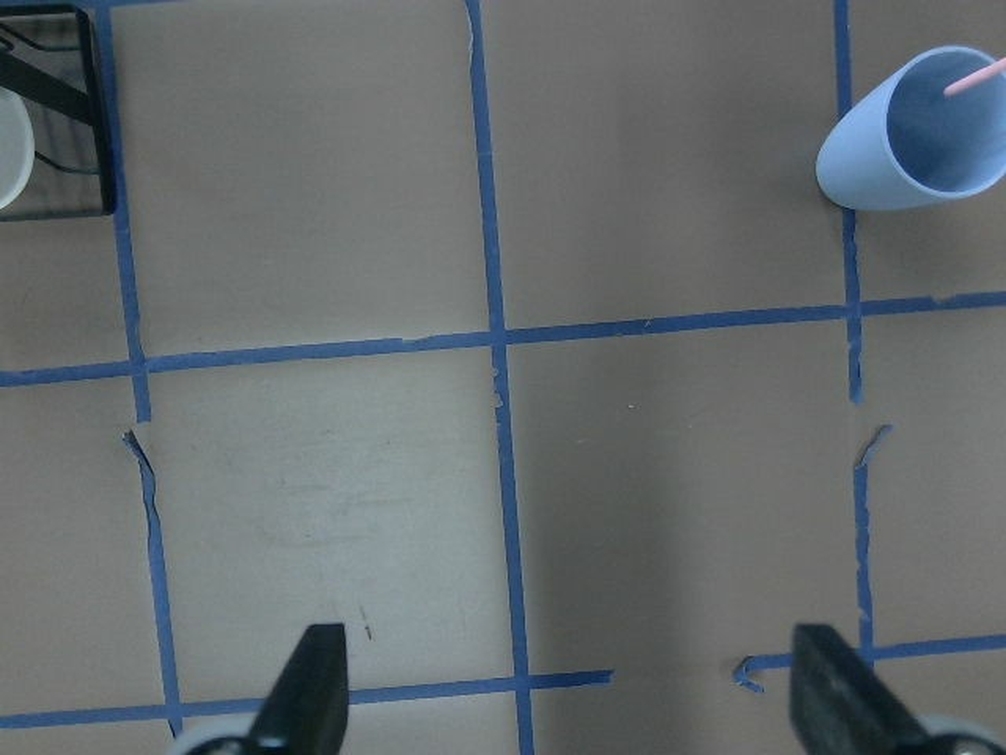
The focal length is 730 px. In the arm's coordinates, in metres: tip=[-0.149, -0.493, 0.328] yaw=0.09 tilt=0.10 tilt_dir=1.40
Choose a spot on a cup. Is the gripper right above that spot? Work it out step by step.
Cup: pixel (914, 148)
Going straight down, the gripper lands at: (517, 458)
Error right in the image ≈ 0.257 m
Error up in the image ≈ 0.196 m
Image right, in the arm's axes = (cos(yaw), sin(yaw)) = (cos(0.09), sin(0.09)) = (0.996, 0.090)
Image up, in the arm's axes = (-sin(yaw), cos(yaw)) = (-0.090, 0.996)
Move = error right * image right + error up * image up = 0.257 * (0.996, 0.090) + 0.196 * (-0.090, 0.996) = (0.238, 0.218) m
Goal = tip + move = (-0.149, -0.493) + (0.238, 0.218) = (0.089, -0.275) m
Length of the move = sqrt(0.238^2 + 0.218^2) = 0.323 m
Lined up (within 0.02 m)? 0.323 >= 0.02, so no
